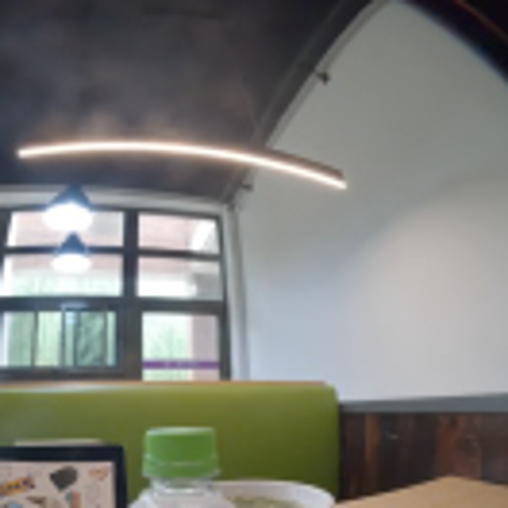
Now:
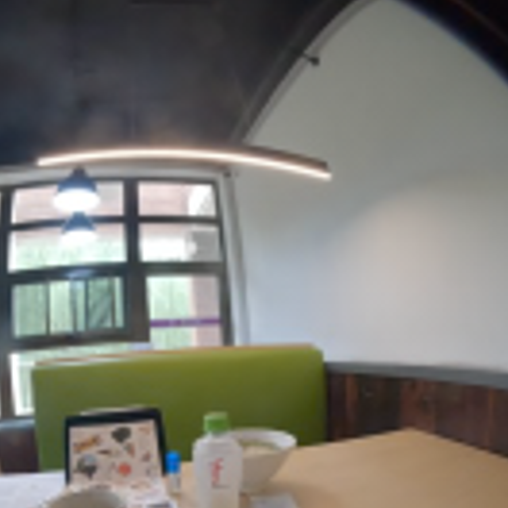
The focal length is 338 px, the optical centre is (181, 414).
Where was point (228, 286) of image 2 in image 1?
[229, 326]
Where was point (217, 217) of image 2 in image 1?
[220, 253]
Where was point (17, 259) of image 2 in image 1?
[9, 285]
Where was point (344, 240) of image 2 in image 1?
[358, 266]
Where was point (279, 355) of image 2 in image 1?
[285, 393]
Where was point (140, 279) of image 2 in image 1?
[135, 315]
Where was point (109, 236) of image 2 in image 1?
[106, 268]
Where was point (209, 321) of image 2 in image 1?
[207, 364]
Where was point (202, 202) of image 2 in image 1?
[205, 238]
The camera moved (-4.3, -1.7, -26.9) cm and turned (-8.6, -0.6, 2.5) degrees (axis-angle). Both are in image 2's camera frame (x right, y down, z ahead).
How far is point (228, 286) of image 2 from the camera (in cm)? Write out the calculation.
Same point in image 1: (229, 326)
Lens distortion: too large to triangulate
Depth by eye ≈ 337.7 cm
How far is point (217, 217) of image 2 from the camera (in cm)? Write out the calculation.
Same point in image 1: (220, 253)
Lens distortion: too large to triangulate
Depth by eye ≈ 326.7 cm
